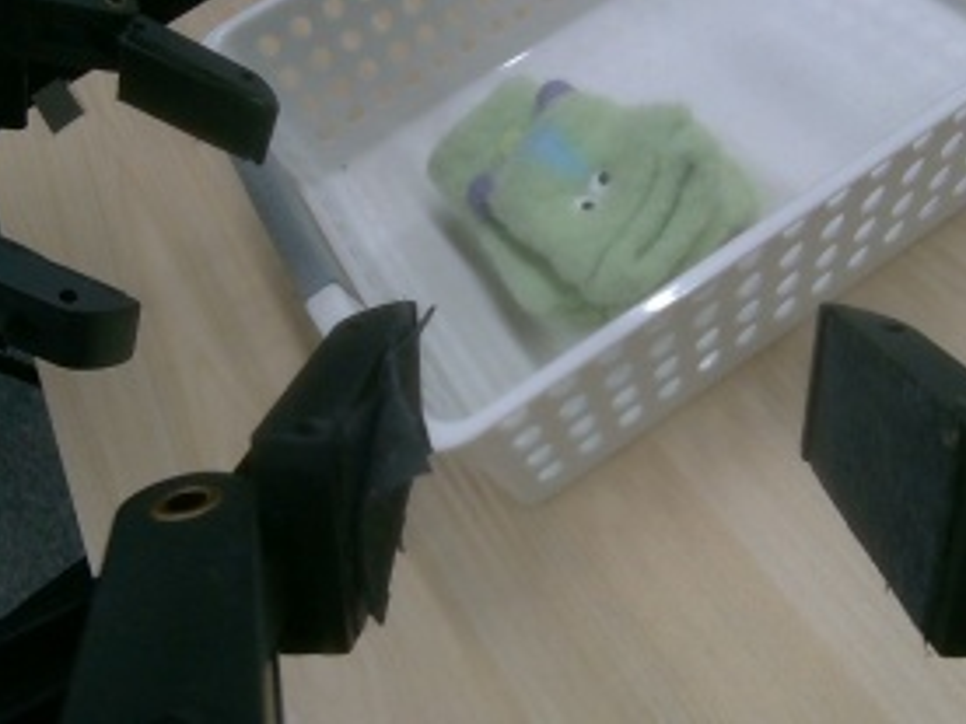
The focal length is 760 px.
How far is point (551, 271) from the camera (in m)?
0.257
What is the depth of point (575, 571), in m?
0.236
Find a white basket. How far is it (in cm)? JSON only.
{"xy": [887, 29], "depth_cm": 31.7}
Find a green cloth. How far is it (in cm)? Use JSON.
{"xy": [593, 187], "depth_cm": 25.9}
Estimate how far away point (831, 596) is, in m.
0.215
